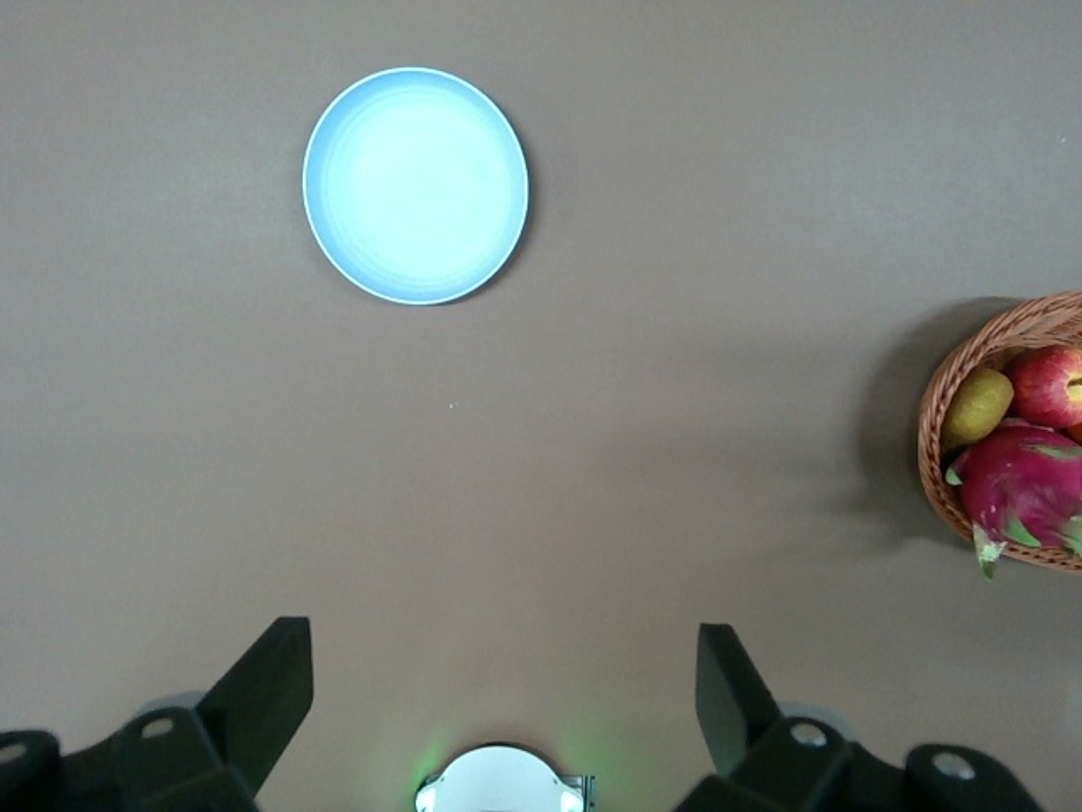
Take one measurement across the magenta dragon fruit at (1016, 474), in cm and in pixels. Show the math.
Real size ≈ 11.1 cm
Edges: (1004, 421), (1034, 548)
Size in pixels = √((1034 − 1004)² + (548 − 421)²) = 130 px
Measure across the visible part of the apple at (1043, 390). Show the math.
Real size ≈ 6.6 cm
Edges: (1043, 349), (1043, 425)
Size in pixels = 425 − 349 = 76 px
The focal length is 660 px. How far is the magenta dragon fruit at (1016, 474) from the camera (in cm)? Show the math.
Distance from the camera = focal length × real size / size in pixels = 660 × 11.1 / 130 = 56.4 cm
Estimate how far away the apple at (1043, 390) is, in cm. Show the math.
Distance from the camera = focal length × real size / size in pixels = 660 × 6.6 / 76 = 57.3 cm
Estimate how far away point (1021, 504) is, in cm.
53.3
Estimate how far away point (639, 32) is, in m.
0.561
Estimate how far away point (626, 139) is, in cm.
58.1
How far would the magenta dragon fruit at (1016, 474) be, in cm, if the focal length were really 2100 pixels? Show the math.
Distance from the camera = focal length × real size / size in pixels = 2100 × 11.1 / 130 = 179.3 cm
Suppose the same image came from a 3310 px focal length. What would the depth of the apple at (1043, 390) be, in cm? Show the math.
Distance from the camera = focal length × real size / size in pixels = 3310 × 6.6 / 76 = 287.4 cm
